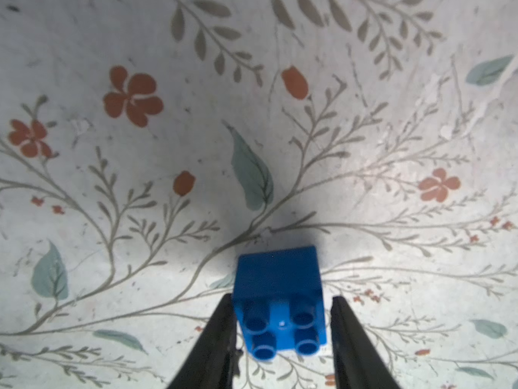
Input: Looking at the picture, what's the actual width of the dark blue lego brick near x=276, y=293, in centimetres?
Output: 3.0 centimetres
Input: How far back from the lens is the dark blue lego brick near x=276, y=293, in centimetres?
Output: 8.6 centimetres
